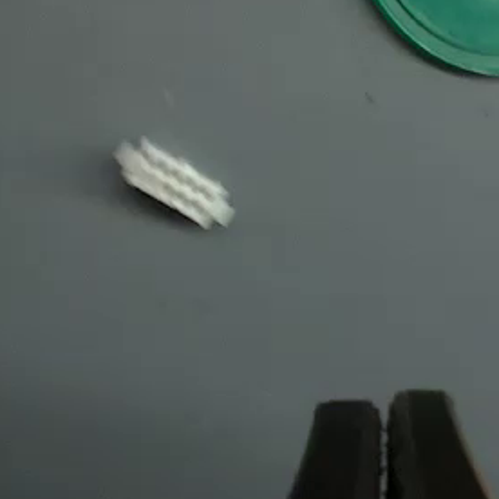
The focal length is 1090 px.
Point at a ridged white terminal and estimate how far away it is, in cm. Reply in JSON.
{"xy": [174, 185], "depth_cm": 27.6}
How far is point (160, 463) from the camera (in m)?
0.30
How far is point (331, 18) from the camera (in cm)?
30.0
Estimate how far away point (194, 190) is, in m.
0.28
